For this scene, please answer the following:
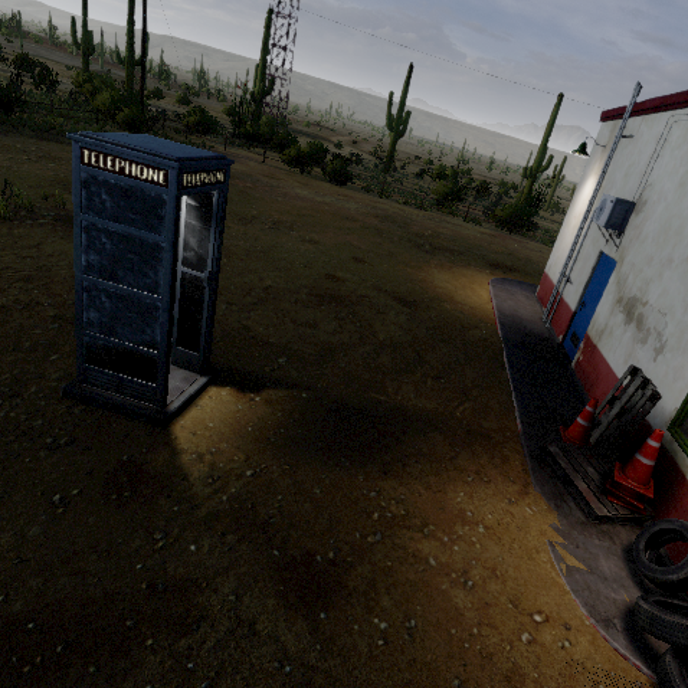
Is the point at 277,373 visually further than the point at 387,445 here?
Yes

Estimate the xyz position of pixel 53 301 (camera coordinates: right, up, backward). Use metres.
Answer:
(-4.16, 0.63, -7.06)

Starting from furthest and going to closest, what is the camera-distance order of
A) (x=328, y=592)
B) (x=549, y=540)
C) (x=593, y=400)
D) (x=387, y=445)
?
(x=593, y=400) → (x=387, y=445) → (x=549, y=540) → (x=328, y=592)

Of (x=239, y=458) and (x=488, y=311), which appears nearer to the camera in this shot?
(x=239, y=458)

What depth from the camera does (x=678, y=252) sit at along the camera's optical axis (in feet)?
19.5

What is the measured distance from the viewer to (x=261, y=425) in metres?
5.45

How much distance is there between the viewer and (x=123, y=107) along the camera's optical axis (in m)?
24.2

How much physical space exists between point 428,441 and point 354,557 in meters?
1.94

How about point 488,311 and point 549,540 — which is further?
point 488,311

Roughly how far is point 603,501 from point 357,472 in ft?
9.34

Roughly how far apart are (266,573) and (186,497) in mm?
1048

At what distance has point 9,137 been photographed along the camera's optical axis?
16768 mm

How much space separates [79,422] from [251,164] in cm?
2335

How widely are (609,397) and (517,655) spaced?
13.6 ft

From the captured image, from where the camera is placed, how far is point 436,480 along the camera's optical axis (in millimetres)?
5111

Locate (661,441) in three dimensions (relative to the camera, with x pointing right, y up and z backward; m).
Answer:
(3.51, -1.07, -4.85)

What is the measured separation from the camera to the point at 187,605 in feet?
11.5

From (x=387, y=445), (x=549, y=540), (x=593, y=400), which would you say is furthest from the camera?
(x=593, y=400)

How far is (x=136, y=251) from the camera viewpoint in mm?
4422

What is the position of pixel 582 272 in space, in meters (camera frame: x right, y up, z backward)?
(5.22, 1.56, -9.57)

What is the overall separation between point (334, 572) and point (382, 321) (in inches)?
219

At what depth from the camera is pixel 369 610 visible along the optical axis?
369 cm

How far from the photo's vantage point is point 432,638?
141 inches
